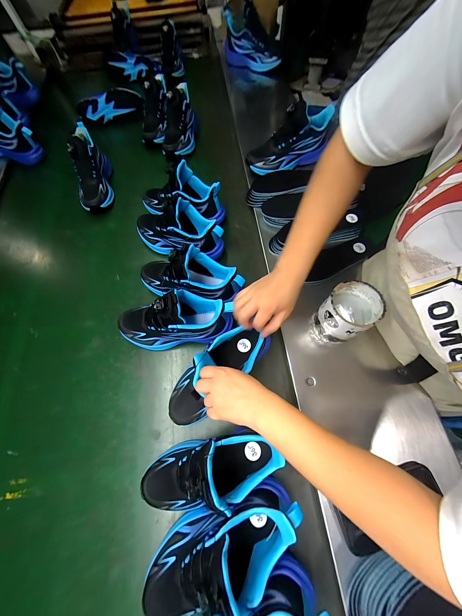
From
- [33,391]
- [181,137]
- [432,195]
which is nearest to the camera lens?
[432,195]

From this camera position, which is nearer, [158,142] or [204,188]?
[204,188]

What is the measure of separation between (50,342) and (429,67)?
2.364 ft

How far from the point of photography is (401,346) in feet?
1.244

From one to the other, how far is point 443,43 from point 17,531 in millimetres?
812

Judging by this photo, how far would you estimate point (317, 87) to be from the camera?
104.1cm

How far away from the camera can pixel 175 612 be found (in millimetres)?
290

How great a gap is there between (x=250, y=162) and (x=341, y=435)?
0.765 meters

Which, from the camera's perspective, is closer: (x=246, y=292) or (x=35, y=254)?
(x=246, y=292)

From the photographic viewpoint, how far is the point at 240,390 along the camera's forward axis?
28.3 cm

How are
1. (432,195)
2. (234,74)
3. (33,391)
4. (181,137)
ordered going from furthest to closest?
(234,74) → (181,137) → (33,391) → (432,195)

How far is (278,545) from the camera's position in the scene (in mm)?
286

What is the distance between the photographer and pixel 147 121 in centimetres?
71.8

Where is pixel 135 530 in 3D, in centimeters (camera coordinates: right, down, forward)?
(-16.0, 37.2, 36.5)

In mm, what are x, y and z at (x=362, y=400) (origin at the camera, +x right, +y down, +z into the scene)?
(336, 236, 560)

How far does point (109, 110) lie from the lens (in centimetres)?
75.4

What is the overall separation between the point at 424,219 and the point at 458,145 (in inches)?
2.48

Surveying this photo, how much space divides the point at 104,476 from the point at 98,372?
0.190m

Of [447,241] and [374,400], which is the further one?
[374,400]

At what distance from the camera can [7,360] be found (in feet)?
1.614

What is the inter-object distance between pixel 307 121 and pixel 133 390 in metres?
0.779

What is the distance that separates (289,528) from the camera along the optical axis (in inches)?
10.62

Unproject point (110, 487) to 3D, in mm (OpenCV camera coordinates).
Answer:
(-214, 319, 389)
